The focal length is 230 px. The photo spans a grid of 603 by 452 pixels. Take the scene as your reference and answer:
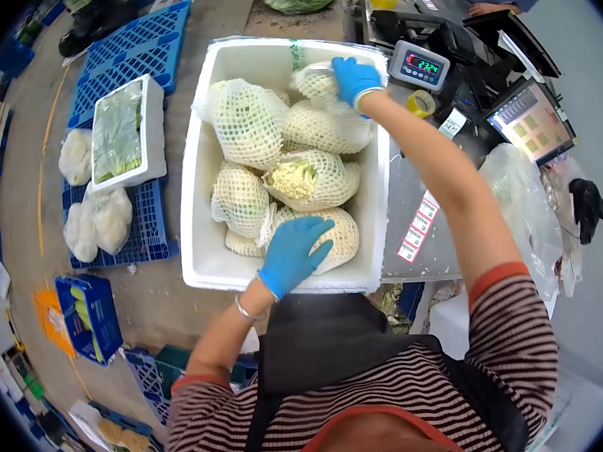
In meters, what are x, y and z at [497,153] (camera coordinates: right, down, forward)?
(0.696, -0.258, 0.578)

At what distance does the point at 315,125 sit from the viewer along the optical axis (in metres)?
0.474

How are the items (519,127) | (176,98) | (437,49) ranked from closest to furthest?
(519,127) → (437,49) → (176,98)

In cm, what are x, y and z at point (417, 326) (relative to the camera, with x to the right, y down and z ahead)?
(66.0, 58.5, 112.2)

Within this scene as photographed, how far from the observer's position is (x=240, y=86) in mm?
408

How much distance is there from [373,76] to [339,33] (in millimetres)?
711

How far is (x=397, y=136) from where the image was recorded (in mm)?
315

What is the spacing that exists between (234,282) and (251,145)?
29.1 centimetres

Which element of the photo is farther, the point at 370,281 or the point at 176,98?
the point at 176,98

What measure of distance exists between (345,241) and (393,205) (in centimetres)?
23.5

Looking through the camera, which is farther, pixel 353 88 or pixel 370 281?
pixel 370 281

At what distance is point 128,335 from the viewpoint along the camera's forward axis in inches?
52.63

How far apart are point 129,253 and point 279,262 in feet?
4.616

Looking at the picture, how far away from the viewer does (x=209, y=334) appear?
34.5cm

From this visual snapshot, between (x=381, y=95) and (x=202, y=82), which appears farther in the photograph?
(x=202, y=82)

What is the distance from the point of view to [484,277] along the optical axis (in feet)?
0.594

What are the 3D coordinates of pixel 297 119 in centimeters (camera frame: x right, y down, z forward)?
(-1.1, -23.9, 48.2)

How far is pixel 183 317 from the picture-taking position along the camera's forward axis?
55.89 inches

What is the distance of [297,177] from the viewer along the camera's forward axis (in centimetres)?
48.2

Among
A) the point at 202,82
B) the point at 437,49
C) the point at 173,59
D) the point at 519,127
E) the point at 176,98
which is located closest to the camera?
the point at 202,82

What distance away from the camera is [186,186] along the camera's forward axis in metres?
0.446

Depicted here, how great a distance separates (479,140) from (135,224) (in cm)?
186.2

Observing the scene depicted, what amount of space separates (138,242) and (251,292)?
126.2 centimetres
